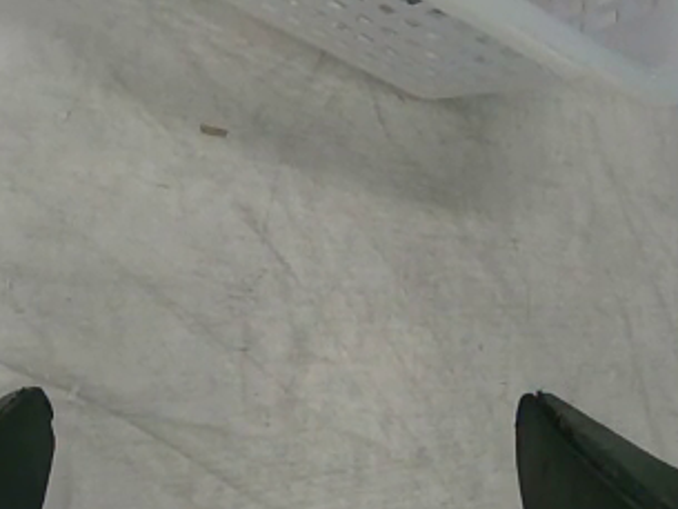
1. From where this photo was taken, how far away is the point at column 459, row 72?
Somewhere near 0.320 m.
2. is the point at column 576, row 294 closer than 0.62 m to the camera
Yes or no?
yes
3. Give me the range from the camera to the point at column 343, row 270.
The depth is 0.327 m.
4. From this vantage point, how far off is the point at column 607, row 278?
Depth: 0.416 m.
5. Which of these two is further from the camera: the point at column 594, row 114, the point at column 341, row 14?
It would be the point at column 594, row 114.
6. If I'm looking through this camera, how far away is the point at column 539, row 416?
Roughly 0.138 m from the viewpoint.
